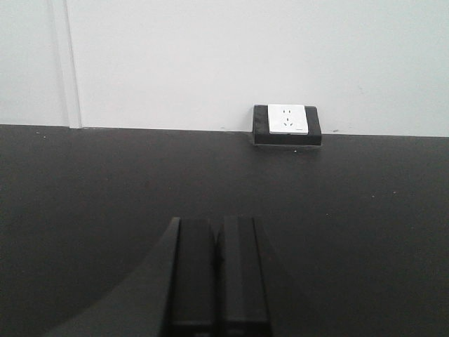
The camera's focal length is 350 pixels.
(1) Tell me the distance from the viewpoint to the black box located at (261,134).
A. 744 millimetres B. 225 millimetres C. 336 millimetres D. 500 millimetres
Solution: A
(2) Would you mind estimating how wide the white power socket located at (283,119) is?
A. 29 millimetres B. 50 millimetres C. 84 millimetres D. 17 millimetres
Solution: C
